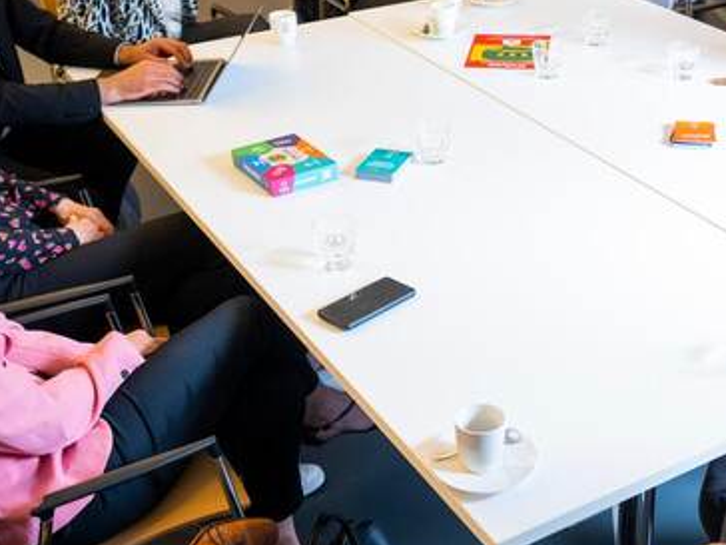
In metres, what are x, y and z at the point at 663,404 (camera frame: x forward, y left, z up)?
(1.50, -0.45, -0.20)

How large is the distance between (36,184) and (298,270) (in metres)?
1.14

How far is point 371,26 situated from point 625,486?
2318 millimetres

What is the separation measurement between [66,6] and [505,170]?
69.7 inches

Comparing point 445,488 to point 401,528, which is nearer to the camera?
point 445,488

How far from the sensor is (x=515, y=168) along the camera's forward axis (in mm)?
2295

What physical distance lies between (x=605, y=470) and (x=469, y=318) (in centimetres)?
45

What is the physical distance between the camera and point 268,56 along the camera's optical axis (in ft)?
10.4

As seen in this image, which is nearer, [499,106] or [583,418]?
[583,418]

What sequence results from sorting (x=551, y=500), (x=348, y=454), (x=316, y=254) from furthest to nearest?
(x=348, y=454), (x=316, y=254), (x=551, y=500)

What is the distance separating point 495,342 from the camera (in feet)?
5.56

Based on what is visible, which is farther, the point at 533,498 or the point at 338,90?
the point at 338,90

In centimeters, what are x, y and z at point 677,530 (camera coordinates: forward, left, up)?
(226, -71, -59)

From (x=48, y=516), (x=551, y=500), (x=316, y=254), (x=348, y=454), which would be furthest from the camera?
(x=348, y=454)

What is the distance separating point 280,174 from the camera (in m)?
2.28

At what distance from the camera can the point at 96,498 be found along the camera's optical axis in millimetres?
1814

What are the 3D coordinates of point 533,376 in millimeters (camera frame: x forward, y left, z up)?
(1598, -268, -163)

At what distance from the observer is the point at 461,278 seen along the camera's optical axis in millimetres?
1885

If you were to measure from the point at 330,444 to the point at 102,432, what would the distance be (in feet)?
2.89

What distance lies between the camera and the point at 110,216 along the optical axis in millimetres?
3281

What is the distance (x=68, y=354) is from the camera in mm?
2057

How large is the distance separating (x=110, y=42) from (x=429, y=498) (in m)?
1.81

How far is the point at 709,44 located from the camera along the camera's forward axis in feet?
9.75
